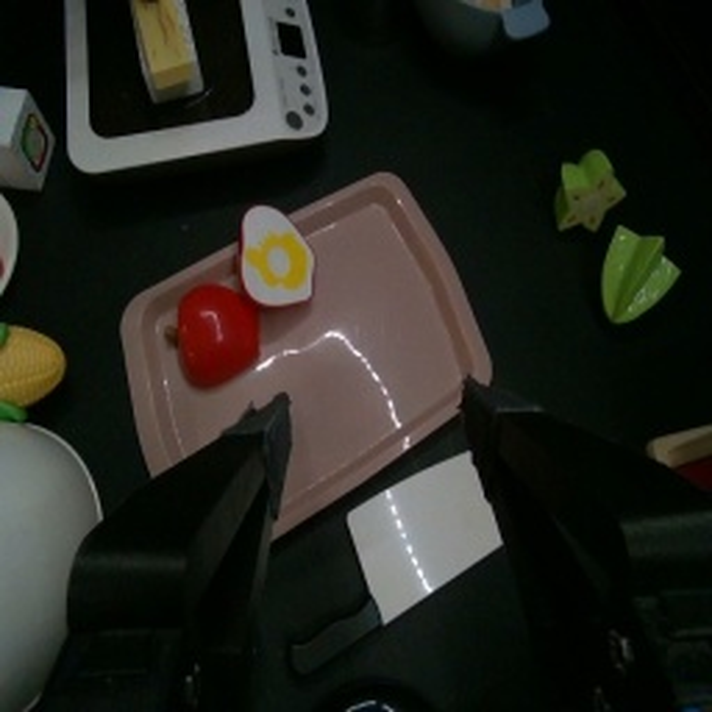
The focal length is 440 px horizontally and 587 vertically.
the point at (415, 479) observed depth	291 mm
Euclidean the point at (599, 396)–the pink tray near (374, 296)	178 mm
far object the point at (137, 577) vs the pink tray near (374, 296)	the pink tray near (374, 296)
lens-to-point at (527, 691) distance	262 mm
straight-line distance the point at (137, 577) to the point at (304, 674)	207 mm
